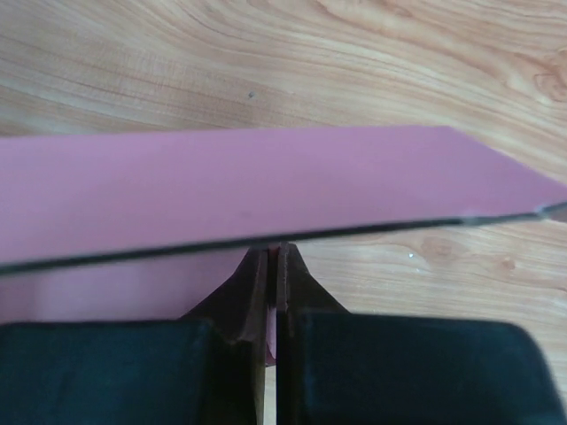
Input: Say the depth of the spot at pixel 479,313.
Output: 20.6cm.
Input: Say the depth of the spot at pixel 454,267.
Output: 19.7cm.
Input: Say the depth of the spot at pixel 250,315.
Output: 8.2cm.
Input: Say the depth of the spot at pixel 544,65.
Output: 19.9cm.
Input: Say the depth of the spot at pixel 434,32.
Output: 17.6cm.
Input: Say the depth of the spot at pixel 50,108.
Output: 13.0cm.
